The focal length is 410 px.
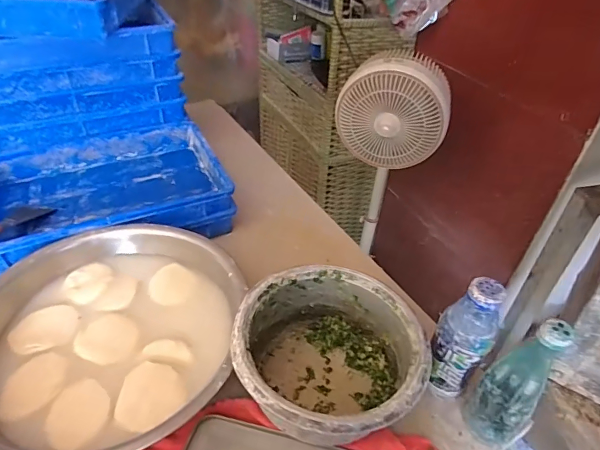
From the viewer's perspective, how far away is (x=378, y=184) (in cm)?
123.1

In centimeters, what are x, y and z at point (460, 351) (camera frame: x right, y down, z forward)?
(21.0, 16.5, 53.1)

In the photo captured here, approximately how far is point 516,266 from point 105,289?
1.024 m

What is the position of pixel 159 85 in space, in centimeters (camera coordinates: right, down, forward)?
(-31.5, -31.1, 90.8)

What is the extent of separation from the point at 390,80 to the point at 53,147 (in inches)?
29.00

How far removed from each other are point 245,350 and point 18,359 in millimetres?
327

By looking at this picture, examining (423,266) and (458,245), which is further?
(423,266)

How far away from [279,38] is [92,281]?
1.172 metres

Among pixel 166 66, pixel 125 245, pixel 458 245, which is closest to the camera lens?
pixel 125 245

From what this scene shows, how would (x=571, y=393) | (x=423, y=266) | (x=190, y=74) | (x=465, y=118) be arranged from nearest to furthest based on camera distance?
(x=571, y=393)
(x=465, y=118)
(x=423, y=266)
(x=190, y=74)

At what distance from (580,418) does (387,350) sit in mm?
253

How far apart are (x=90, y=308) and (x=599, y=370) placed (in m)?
0.697

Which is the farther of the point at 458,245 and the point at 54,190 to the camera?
the point at 458,245

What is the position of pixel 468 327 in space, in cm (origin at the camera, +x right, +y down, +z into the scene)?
(21.3, 13.0, 51.3)

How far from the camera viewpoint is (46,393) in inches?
20.90

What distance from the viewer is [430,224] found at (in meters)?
1.435

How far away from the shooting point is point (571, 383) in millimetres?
523

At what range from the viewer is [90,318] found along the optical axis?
24.38 inches

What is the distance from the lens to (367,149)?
39.22 inches

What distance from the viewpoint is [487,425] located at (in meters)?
0.540

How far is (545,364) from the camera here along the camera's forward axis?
1.513 ft

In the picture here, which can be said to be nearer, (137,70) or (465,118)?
(137,70)

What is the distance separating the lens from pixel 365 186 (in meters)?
1.540
